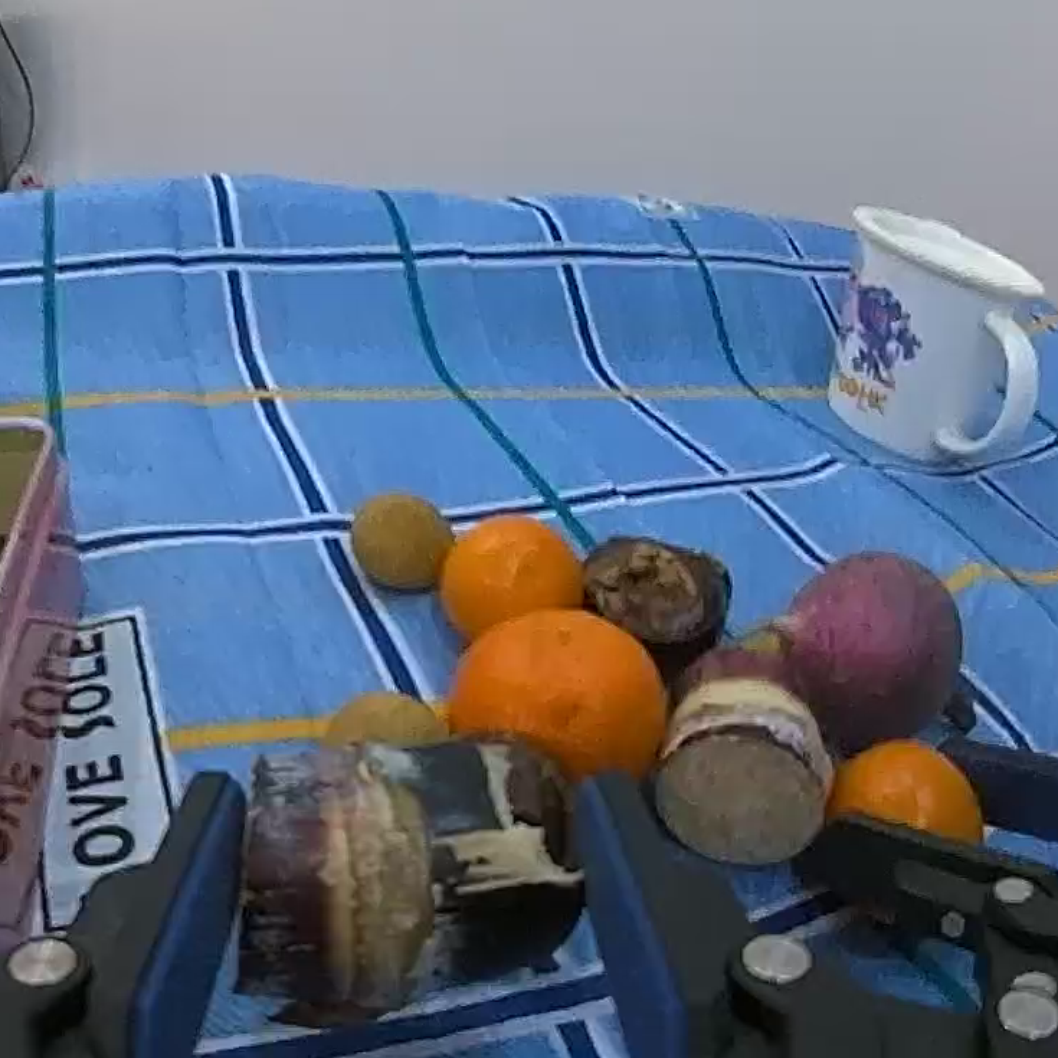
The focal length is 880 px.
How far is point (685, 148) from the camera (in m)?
1.125
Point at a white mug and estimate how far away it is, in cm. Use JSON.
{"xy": [934, 341], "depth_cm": 32.1}
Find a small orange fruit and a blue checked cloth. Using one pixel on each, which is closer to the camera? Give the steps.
Small orange fruit: at (575, 687), depth ≈ 17.3 cm
Blue checked cloth: at (255, 354), depth ≈ 33.7 cm
Compare the depths: 17.3 < 33.7
Answer: small orange fruit
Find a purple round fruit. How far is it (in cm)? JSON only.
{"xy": [870, 634], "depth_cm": 18.7}
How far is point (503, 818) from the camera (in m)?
0.114
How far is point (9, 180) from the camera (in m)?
1.534
